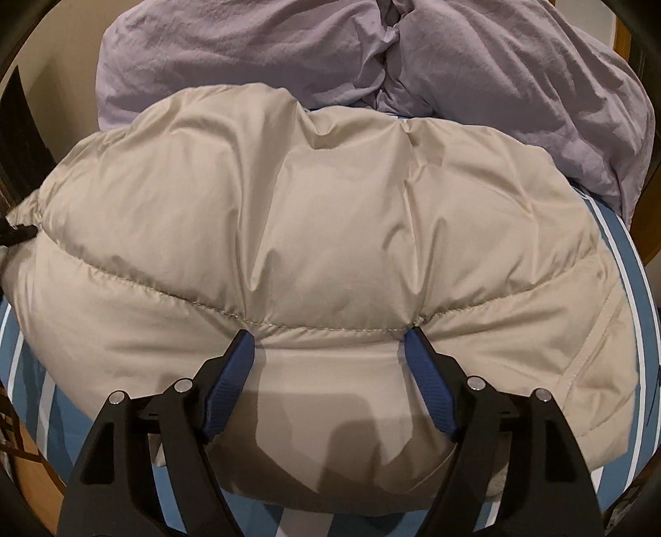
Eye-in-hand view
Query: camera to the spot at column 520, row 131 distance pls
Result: The spot at column 520, row 131 sits about 241 millimetres away.
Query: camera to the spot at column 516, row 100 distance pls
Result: The spot at column 516, row 100 sits about 207 millimetres away.
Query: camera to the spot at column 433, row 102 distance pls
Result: The spot at column 433, row 102 sits about 277 millimetres away.
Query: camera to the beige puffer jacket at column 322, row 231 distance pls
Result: The beige puffer jacket at column 322, row 231 sits about 111 millimetres away.
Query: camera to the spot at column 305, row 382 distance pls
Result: The spot at column 305, row 382 sits about 103 millimetres away.
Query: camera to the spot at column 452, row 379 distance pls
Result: The spot at column 452, row 379 sits about 73 millimetres away.
